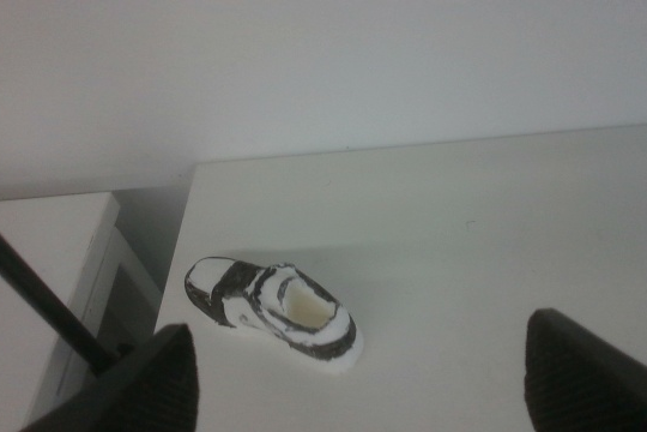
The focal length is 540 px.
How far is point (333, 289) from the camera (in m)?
0.480
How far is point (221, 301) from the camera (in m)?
0.434
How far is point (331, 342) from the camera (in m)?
0.396
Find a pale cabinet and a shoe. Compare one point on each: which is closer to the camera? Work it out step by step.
Pale cabinet: at (71, 246), depth ≈ 55.9 cm
Shoe: at (274, 309), depth ≈ 39.1 cm
Depths: 39.1 < 55.9
Closer to the camera: shoe
